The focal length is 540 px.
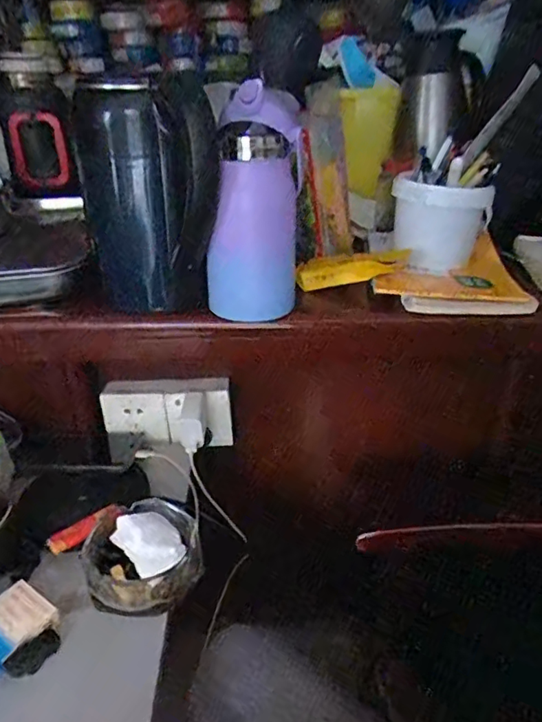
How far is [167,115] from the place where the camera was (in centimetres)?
51.3

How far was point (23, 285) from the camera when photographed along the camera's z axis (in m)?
0.619

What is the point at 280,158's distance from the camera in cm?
55.0

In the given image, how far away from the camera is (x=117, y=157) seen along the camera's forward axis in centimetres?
56.8

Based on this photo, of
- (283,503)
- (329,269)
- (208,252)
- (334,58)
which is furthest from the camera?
(334,58)

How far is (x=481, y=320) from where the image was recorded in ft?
1.973

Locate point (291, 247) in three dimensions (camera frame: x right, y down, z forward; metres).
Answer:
(0.023, -0.128, 0.604)

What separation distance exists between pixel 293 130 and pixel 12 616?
1.774 feet

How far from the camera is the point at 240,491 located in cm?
80.1

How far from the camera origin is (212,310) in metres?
0.614

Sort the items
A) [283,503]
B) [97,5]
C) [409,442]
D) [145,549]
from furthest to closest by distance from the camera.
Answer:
1. [97,5]
2. [283,503]
3. [409,442]
4. [145,549]

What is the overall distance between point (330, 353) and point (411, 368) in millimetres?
99

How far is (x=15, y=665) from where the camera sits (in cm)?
46.0

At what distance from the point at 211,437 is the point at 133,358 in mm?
155

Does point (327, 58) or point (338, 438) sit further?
point (327, 58)

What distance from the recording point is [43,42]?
7.930ft

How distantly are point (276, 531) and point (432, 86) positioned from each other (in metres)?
0.805

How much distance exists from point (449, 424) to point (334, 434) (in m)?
0.152

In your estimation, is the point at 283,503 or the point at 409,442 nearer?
the point at 409,442

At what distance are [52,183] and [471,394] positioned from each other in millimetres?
769

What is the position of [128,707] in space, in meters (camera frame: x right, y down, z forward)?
(-0.159, 0.388, 0.601)

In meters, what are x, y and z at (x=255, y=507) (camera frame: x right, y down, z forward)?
(-0.023, 0.219, 0.805)

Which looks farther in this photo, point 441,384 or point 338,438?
point 338,438
